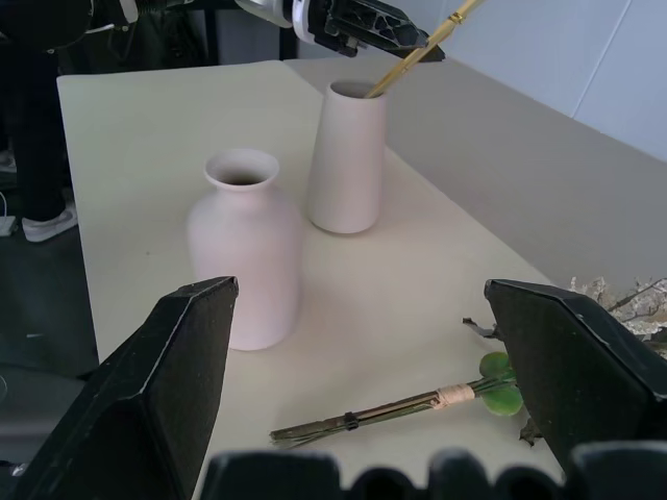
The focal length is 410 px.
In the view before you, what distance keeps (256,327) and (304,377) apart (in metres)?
0.051

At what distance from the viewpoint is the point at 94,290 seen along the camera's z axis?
341mm

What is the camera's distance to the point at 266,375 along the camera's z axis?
0.301 metres

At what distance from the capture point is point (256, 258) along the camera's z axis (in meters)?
0.256

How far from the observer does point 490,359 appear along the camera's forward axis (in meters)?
0.288

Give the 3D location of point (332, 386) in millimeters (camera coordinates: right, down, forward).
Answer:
(2, 99, 299)

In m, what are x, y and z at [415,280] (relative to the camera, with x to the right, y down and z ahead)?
(0.081, 0.029, 0.392)

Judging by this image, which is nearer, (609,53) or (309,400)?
(309,400)

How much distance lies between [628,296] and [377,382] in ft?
0.627

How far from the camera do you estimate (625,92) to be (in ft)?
2.147

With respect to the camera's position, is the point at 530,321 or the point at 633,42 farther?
the point at 633,42

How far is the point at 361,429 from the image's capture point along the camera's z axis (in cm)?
27.8

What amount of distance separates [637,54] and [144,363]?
32.29 inches

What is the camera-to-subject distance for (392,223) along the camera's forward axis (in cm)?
45.5

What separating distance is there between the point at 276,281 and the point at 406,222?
225 mm

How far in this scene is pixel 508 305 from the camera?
3.70 inches

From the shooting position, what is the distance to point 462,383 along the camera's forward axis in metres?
0.281

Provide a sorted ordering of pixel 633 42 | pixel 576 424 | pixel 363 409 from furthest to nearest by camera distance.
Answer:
pixel 633 42, pixel 363 409, pixel 576 424

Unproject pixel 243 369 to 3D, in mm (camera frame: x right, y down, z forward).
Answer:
(-64, 87, 303)

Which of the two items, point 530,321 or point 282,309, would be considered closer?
point 530,321

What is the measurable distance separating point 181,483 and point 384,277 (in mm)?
333

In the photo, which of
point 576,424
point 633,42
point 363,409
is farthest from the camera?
point 633,42

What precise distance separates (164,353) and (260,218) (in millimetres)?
188
